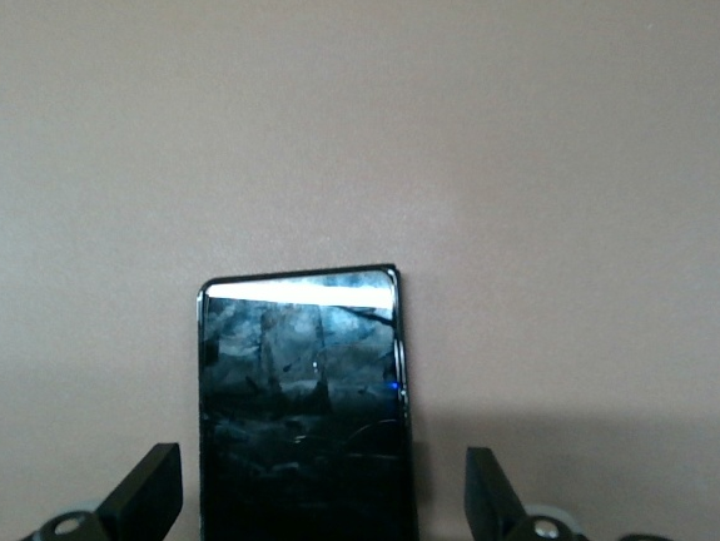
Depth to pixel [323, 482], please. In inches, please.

6.3 inches or so.

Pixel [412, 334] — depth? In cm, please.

That's 17.3 centimetres.

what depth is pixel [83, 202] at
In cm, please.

Roughly 19.5 centimetres from the viewpoint.

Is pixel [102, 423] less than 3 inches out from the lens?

No

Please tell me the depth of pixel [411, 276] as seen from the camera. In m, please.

I'd estimate 0.177 metres.

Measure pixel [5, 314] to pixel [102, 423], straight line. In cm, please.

Approximately 6.0 centimetres.

